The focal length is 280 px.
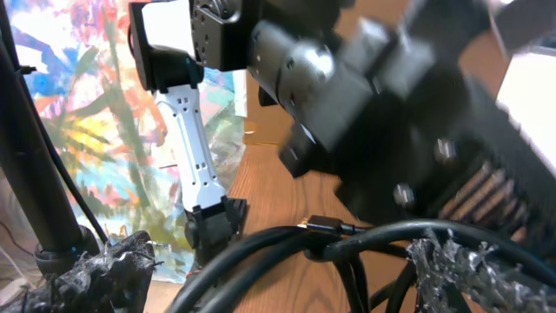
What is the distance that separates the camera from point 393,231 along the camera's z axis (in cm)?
9.8

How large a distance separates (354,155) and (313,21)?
0.298 feet

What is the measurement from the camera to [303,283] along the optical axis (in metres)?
0.530

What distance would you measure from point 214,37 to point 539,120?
91.6 cm

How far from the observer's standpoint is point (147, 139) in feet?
3.621

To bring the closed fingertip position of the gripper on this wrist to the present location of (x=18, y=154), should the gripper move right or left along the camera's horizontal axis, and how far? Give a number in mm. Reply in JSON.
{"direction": "left", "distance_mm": 139}

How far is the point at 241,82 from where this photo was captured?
3.216 ft

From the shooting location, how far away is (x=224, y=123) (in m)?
1.055

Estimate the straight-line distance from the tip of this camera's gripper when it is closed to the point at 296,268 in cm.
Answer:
50.7

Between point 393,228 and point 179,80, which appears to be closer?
point 393,228

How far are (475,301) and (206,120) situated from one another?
3.438 feet

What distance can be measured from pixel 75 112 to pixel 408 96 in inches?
50.64

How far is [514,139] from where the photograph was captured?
8.6 centimetres

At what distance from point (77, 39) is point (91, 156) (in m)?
0.467

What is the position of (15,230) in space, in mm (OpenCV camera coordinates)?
(-1152, 336, 1237)

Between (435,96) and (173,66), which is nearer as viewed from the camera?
(435,96)

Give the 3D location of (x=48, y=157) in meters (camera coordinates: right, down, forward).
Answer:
(-0.134, 0.002, 0.164)

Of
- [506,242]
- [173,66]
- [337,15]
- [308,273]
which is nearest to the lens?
[506,242]

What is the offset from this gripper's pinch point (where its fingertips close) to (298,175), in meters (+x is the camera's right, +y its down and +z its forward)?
(0.009, -0.027, 0.016)

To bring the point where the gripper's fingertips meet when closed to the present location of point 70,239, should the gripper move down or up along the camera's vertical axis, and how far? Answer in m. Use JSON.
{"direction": "down", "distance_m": 0.020}

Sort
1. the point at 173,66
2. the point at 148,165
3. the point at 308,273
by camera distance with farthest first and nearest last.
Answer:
the point at 148,165, the point at 308,273, the point at 173,66

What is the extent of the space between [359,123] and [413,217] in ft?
0.135

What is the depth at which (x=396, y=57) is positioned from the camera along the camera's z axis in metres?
0.093

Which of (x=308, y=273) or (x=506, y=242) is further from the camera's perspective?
(x=308, y=273)

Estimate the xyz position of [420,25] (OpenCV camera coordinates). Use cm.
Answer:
(5.9, -5.3, 11.4)

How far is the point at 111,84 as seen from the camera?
100.9 centimetres

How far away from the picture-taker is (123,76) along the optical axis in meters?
0.995
